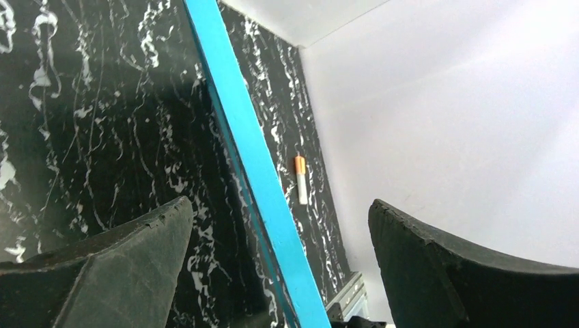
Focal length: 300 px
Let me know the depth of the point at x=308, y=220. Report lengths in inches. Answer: 28.4 inches
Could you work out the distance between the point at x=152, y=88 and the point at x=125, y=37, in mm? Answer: 74 millimetres
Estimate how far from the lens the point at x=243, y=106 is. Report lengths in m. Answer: 0.201 metres
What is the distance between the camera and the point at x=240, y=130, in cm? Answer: 20.1 centimetres
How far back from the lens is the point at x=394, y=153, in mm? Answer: 818 millimetres
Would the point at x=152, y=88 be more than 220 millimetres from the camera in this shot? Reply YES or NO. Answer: YES
